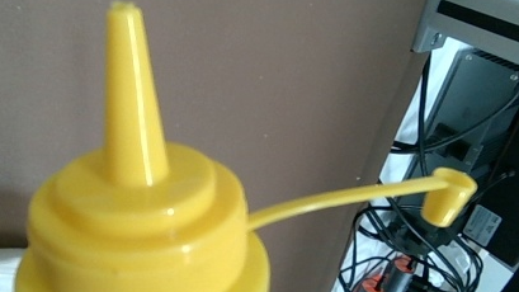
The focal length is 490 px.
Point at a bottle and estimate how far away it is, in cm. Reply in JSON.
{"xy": [145, 272], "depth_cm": 7.7}
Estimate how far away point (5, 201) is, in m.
0.225
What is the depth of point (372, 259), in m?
0.627
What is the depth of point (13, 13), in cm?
18.7
